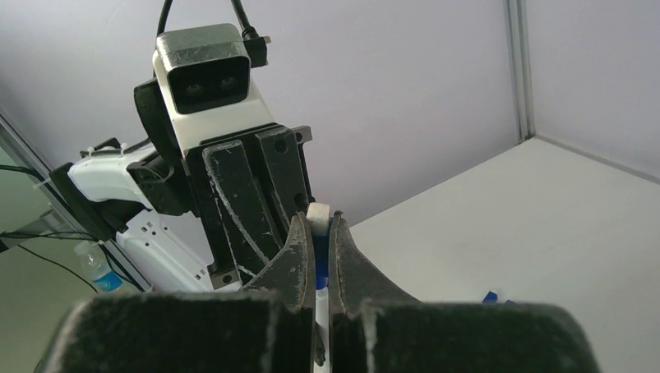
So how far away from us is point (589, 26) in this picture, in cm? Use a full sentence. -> The estimated depth of point (589, 26) from the camera is 64.7 cm.
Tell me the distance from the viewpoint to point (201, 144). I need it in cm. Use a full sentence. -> From the viewpoint of this photo, point (201, 144) is 20.1 cm away.
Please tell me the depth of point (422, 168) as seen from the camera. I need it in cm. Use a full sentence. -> The distance from the camera to point (422, 168) comes out to 90.4 cm.
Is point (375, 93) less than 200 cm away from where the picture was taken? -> Yes.
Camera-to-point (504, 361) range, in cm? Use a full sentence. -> Looking through the camera, point (504, 361) is about 3.1 cm away.
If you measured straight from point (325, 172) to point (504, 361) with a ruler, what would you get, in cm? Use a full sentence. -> Point (504, 361) lies at a distance from point (325, 172) of about 80.8 cm.
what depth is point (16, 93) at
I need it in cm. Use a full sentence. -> Point (16, 93) sits 60.0 cm from the camera.
